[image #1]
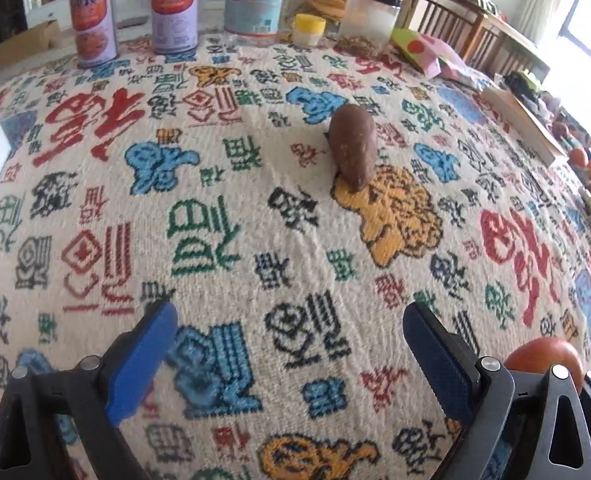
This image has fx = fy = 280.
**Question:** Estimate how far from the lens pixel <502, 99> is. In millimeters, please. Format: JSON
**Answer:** {"value_mm": 386}

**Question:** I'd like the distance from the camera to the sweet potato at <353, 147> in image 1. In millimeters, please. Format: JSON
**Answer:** {"value_mm": 194}

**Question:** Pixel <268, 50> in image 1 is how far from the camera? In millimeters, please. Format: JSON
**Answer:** {"value_mm": 323}

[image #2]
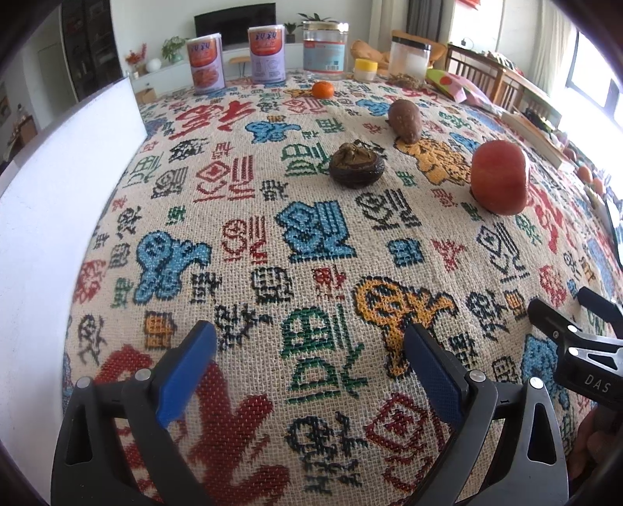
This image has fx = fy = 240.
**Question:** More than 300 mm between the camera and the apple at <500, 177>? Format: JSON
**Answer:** {"value": false}

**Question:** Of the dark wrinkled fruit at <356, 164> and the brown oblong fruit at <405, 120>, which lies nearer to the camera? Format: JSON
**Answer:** {"value": "dark wrinkled fruit"}

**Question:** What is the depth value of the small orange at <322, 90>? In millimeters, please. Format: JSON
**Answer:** {"value_mm": 282}

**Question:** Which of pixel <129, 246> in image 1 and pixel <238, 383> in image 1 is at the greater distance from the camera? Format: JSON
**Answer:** {"value": "pixel <129, 246> in image 1"}

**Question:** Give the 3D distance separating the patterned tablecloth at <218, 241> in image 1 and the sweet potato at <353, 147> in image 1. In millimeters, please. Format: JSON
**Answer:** {"value_mm": 114}

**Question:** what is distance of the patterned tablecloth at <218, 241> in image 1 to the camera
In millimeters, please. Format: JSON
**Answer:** {"value_mm": 168}

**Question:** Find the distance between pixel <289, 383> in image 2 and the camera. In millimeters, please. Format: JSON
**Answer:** {"value_mm": 99}

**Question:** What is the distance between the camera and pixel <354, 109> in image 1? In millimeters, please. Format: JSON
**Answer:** {"value_mm": 207}

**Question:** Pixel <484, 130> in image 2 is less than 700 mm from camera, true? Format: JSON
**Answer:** {"value": true}

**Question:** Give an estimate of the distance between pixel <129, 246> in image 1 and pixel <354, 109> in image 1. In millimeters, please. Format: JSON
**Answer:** {"value_mm": 192}

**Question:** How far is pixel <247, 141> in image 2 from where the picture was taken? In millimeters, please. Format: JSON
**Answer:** {"value_mm": 216}

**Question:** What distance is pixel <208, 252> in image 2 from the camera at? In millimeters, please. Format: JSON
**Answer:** {"value_mm": 140}

